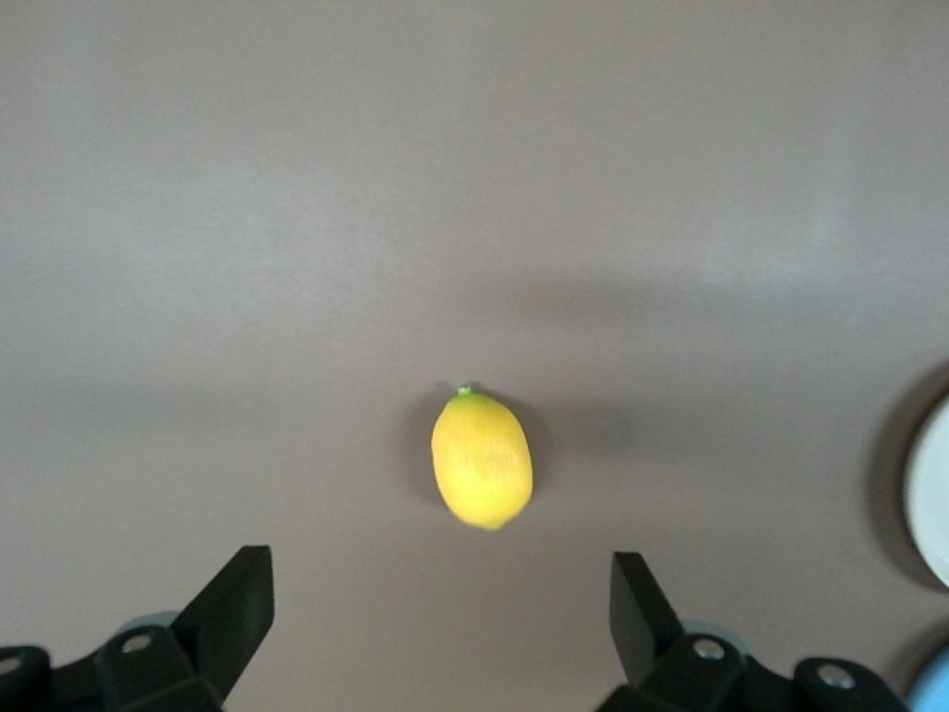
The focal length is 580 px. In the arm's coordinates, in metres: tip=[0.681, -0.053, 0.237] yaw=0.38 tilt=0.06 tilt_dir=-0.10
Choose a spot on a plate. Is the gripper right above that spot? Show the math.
Plate: pixel (927, 466)
Going straight down, the gripper lands at: (445, 424)
Offset right in the image ≈ 0.347 m
Offset up in the image ≈ -0.050 m
Image right, in the arm's axes = (cos(yaw), sin(yaw)) = (cos(0.38), sin(0.38)) = (0.929, 0.371)
Image up, in the arm's axes = (-sin(yaw), cos(yaw)) = (-0.371, 0.929)
Move = offset right × image right + offset up × image up = 0.347 × (0.929, 0.371) + (-0.050) × (-0.371, 0.929) = (0.341, 0.082) m
Target = tip + move = (0.681, -0.053) + (0.341, 0.082) = (1.022, 0.029) m
Distance to move = √(0.341² + 0.082²) = 0.351 m
Lined up (within 0.02 m)? 0.351 ≥ 0.02, so no
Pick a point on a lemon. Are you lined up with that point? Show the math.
Lemon: pixel (479, 444)
Going straight down, the gripper lands at: (445, 424)
Offset right in the image ≈ 0.021 m
Offset up in the image ≈ -0.010 m
Image right, in the arm's axes = (cos(yaw), sin(yaw)) = (cos(0.38), sin(0.38)) = (0.929, 0.371)
Image up, in the arm's axes = (-sin(yaw), cos(yaw)) = (-0.371, 0.929)
Move = offset right × image right + offset up × image up = 0.021 × (0.929, 0.371) + (-0.010) × (-0.371, 0.929) = (0.023, -0.001) m
Target = tip + move = (0.681, -0.053) + (0.023, -0.001) = (0.704, -0.054) m
Distance to move = √(0.023² + (-0.001)²) = 0.023 m
Lined up (within 0.02 m)? 0.023 ≥ 0.02, so no
